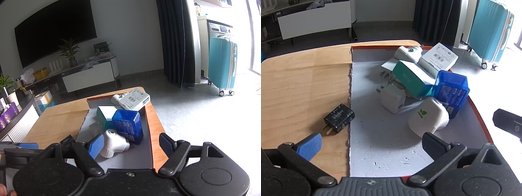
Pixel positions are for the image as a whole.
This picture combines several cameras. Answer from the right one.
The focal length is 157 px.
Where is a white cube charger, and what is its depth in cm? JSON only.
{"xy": [392, 100], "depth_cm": 27.5}
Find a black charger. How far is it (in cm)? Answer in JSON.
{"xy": [339, 118], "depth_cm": 26.3}
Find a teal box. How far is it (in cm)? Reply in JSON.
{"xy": [411, 77], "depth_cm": 26.8}
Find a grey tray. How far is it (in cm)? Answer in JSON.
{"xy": [383, 150], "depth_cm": 24.0}
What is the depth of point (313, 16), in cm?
101.3
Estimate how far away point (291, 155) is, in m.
0.08
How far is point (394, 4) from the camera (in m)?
1.44
